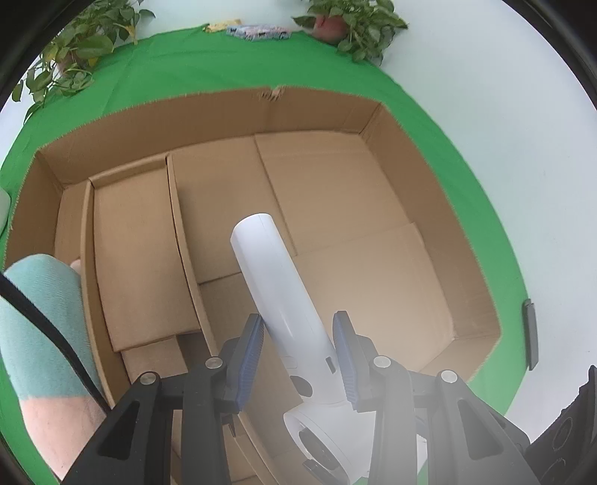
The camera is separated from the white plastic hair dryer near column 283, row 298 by 11 cm.
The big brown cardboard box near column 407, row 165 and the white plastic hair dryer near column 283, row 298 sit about 28 cm from each other.
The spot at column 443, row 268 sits 27 cm from the camera.
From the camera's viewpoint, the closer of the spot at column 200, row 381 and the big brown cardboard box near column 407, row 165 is the spot at column 200, row 381.
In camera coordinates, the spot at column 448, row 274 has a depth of 26 cm.
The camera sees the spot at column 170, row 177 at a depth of 16 cm.
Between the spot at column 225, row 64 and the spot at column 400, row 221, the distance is 56 cm.
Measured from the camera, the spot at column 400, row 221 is 30 cm away.
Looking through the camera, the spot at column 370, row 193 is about 30 cm away.
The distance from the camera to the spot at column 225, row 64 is 41 cm.
